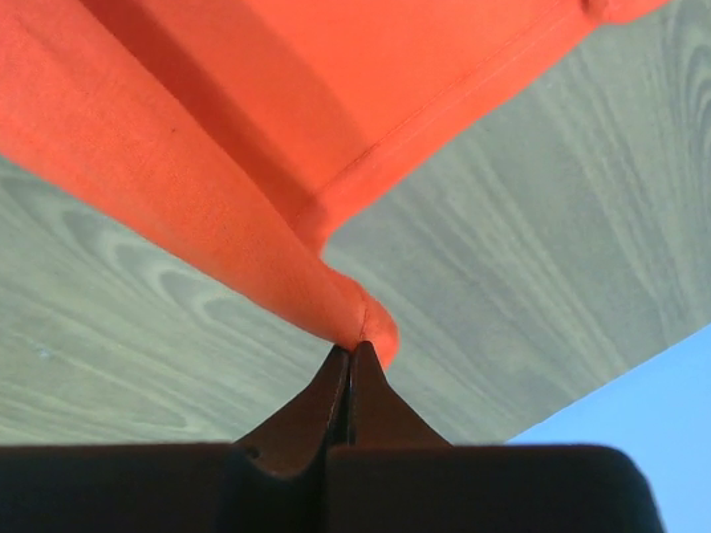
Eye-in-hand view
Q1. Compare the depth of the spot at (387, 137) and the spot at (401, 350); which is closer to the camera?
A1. the spot at (387, 137)

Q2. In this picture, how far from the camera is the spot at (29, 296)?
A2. about 204 millimeters

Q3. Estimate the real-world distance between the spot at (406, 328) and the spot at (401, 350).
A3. about 17 millimeters

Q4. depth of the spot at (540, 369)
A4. about 318 millimeters

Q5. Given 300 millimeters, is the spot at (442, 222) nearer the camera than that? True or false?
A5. true

